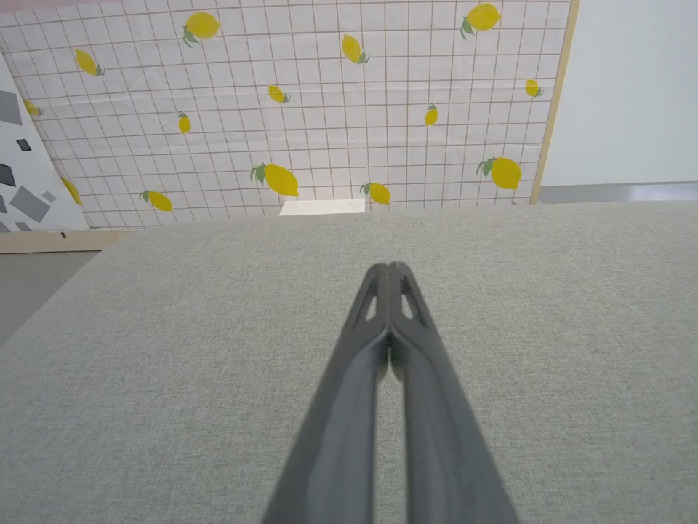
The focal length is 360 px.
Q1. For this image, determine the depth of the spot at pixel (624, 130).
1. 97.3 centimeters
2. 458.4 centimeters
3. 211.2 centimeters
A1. 1. 97.3 centimeters

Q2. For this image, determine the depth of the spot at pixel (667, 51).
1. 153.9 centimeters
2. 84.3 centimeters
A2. 2. 84.3 centimeters

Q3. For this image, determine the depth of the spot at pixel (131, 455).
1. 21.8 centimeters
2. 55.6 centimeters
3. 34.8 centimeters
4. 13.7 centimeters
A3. 1. 21.8 centimeters

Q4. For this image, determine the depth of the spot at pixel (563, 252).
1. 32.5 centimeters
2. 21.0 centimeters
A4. 1. 32.5 centimeters

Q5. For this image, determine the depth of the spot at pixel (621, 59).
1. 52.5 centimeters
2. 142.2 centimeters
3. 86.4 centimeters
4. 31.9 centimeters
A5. 3. 86.4 centimeters

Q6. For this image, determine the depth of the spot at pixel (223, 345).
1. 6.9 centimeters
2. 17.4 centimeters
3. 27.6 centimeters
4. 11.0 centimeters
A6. 3. 27.6 centimeters

